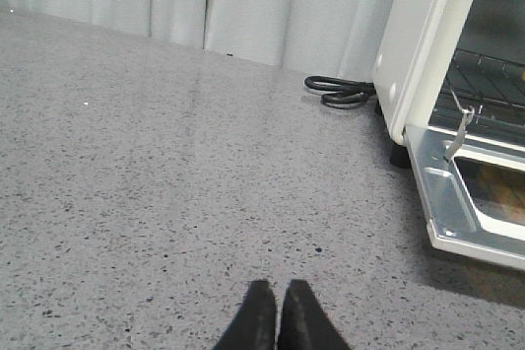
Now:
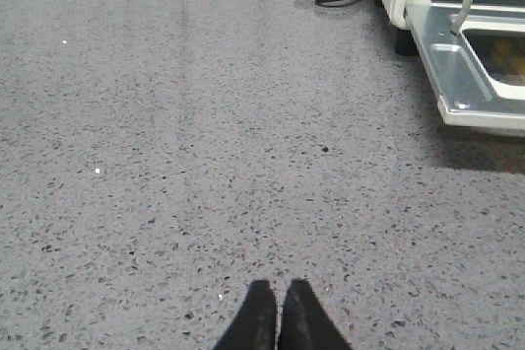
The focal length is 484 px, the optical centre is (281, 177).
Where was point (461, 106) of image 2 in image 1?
[448, 234]
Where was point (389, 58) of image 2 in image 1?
[384, 167]
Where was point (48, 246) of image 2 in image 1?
[49, 312]
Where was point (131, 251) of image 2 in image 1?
[127, 329]
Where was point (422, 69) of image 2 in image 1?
[414, 185]
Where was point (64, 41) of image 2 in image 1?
[86, 103]
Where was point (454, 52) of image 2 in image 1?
[445, 178]
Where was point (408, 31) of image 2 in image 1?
[404, 147]
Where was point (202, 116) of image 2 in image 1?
[207, 198]
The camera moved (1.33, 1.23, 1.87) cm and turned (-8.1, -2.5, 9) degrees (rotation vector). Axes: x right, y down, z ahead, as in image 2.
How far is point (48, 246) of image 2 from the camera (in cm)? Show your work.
In image 1: (49, 312)
Lens distortion: small
With the camera's turn undone = (49, 312) rotated by (8.1, 2.5, -9) degrees = (99, 270)
Parallax in x = 99 - 48 = 51 px
Pixels from centre = 99 - 281 = -182 px
Depth = (focal length · move right - pixels from centre · move ahead) / parallax = (484 · 1.33 - (-182) · 1.87) / 51 = (643.72 - (-340.34)) / 51 = 984.06 / 51 = 19.3 cm
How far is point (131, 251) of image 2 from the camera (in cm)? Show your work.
In image 1: (127, 329)
Lens distortion: small
With the camera's turn undone = (127, 329) rotated by (8.1, 2.5, -9) degrees = (174, 275)
Parallax in x = 174 - 131 = 43 px
Pixels from centre = 174 - 281 = -107 px
Depth = (focal length · move right - pixels from centre · move ahead) / parallax = (484 · 1.33 - (-107) · 1.87) / 43 = (643.72 - (-200.09)) / 43 = 843.81 / 43 = 19.6 cm
